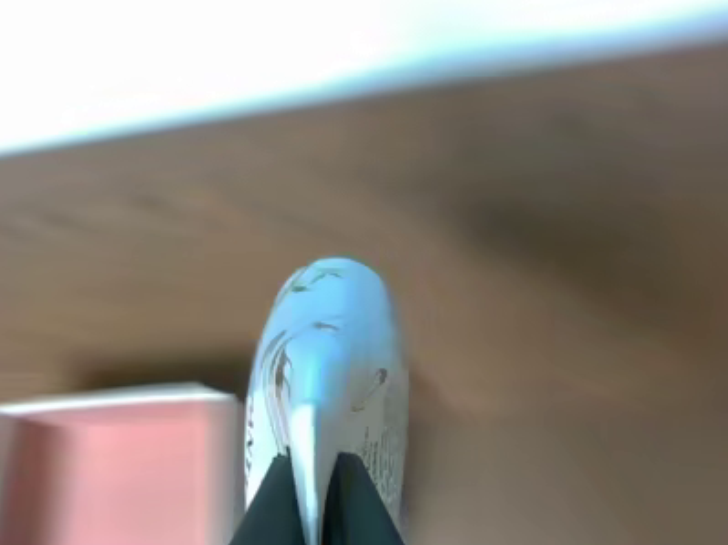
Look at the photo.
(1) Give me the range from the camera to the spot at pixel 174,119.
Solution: 24.9 inches
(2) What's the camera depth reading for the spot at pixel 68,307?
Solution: 22.0 inches
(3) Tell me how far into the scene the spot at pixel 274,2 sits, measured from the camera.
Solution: 21.5 inches
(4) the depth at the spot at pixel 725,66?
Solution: 22.0 inches
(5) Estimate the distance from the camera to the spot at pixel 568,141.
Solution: 21.7 inches
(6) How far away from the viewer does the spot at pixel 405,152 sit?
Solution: 22.5 inches
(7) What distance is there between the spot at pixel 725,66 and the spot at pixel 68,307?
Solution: 25.7 inches
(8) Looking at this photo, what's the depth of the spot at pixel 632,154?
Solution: 21.2 inches
